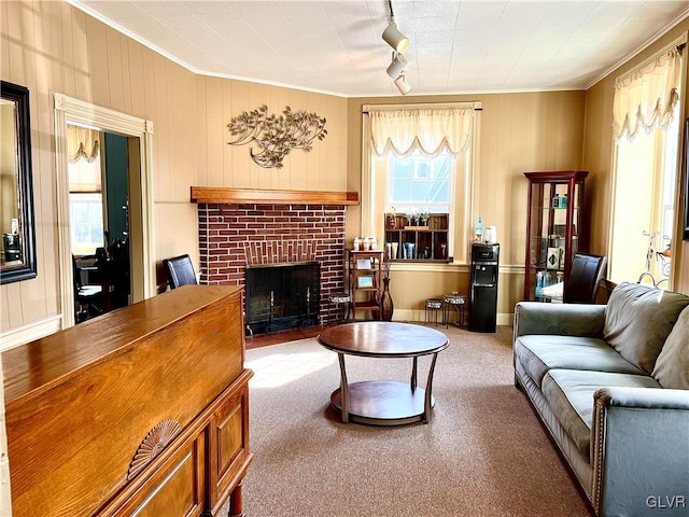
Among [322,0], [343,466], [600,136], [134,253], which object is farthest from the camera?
[600,136]

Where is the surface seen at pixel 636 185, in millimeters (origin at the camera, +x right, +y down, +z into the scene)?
(2554, -635, 4277)

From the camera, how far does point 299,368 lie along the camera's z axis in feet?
13.8

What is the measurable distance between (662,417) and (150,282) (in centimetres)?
360

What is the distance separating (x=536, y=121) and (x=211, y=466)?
198 inches

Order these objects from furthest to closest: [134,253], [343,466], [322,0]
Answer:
[134,253] > [322,0] > [343,466]

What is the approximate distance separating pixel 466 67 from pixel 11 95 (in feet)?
11.9

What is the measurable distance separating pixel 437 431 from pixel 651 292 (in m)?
1.62

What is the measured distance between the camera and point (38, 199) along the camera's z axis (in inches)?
111

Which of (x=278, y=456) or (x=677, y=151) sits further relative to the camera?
(x=677, y=151)

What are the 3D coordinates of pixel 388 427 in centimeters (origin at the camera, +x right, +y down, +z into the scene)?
(27, 105, 306)

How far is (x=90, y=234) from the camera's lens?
230 inches

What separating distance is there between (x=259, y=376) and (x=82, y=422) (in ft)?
10.0

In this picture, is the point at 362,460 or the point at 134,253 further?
the point at 134,253

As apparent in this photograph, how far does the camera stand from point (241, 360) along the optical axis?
6.74 ft

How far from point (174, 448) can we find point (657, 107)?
3.98 meters

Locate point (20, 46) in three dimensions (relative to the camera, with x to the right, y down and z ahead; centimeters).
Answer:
(-175, -115, 265)

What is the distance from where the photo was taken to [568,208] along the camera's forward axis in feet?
16.1

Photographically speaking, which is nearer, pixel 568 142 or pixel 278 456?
pixel 278 456

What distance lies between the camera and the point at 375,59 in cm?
433

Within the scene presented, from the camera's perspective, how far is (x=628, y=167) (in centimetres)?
438

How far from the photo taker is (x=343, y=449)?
2.79 metres

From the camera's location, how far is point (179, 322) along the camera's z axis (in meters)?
1.49
